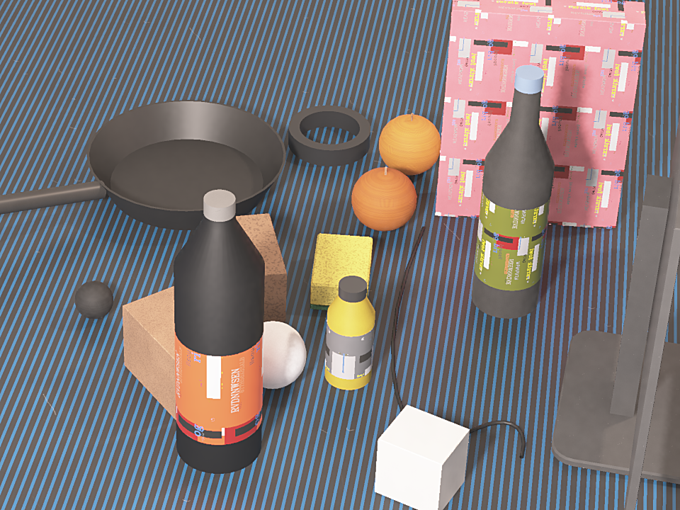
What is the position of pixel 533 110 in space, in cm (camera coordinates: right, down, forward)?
(20.5, -15.2, 209.7)

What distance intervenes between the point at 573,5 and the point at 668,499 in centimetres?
58.1

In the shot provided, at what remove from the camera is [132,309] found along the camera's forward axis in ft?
6.854

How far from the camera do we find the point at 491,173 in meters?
2.135

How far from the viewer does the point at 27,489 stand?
6.511ft

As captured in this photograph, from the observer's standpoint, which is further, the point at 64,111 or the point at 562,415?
the point at 64,111

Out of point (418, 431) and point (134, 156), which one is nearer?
point (418, 431)

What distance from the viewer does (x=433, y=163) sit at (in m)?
2.438

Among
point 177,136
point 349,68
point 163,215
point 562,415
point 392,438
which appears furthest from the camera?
point 349,68

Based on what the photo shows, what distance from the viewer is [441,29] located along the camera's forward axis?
8.999 ft

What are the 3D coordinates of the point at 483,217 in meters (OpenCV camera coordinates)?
(0.158, -0.042, 2.179)

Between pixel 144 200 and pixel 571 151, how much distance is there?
51.2 centimetres

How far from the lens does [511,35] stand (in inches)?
87.83

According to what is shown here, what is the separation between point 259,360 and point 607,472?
1.251 ft

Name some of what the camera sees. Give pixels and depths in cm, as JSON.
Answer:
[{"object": "pan", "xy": [171, 163], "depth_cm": 244.8}, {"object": "sponge", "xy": [337, 265], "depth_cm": 224.1}]

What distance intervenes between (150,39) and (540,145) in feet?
2.496

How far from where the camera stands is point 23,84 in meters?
2.588

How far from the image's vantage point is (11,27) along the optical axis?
8.869ft
